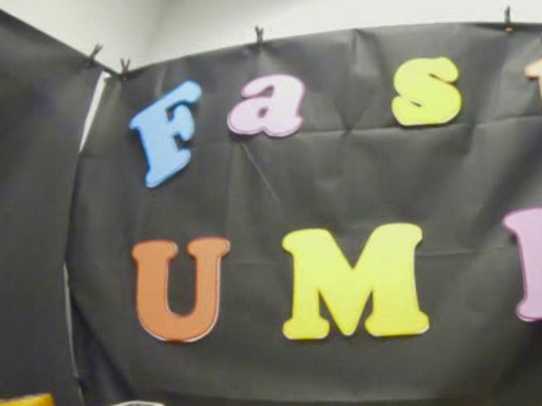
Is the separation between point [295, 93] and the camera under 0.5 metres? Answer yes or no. no
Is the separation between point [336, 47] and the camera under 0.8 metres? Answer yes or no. no
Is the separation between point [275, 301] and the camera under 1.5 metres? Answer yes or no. yes
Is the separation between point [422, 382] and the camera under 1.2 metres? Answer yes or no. yes
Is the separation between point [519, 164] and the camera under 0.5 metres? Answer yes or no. no
